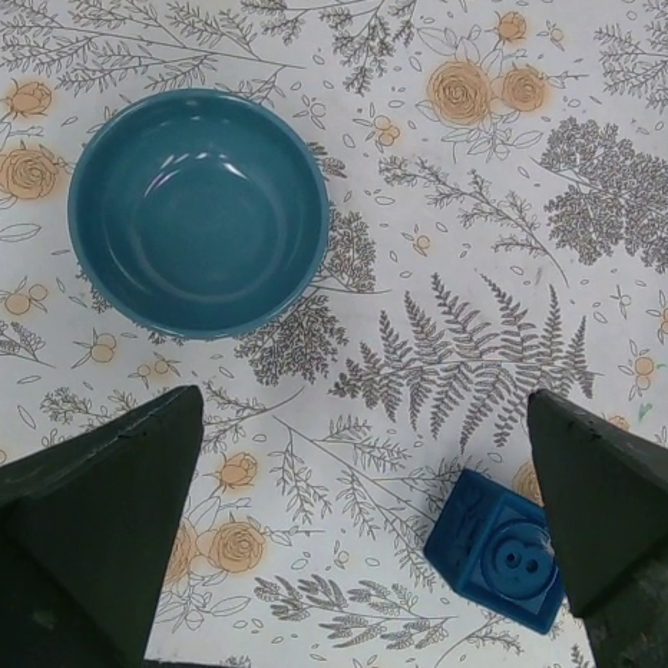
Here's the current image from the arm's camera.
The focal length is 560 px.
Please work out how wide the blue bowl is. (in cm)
11.6
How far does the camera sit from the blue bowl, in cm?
28.7
